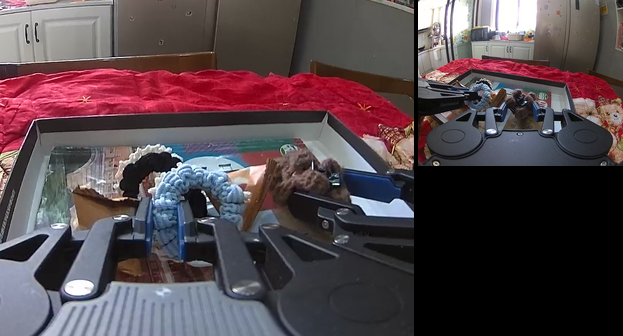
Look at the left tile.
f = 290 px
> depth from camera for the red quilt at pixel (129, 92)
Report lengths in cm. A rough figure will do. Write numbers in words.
thirty-seven centimetres
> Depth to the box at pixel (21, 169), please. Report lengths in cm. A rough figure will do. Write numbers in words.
eighteen centimetres
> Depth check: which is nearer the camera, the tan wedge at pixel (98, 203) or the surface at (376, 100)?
the tan wedge at pixel (98, 203)
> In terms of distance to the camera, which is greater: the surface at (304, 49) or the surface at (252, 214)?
the surface at (304, 49)
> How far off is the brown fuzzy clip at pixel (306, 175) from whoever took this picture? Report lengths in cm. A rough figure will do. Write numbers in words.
eighteen centimetres
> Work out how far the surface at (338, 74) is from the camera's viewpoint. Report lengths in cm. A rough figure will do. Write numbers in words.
sixty-seven centimetres
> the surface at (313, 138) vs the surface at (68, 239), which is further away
the surface at (313, 138)
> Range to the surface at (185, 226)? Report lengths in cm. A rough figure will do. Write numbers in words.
eleven centimetres
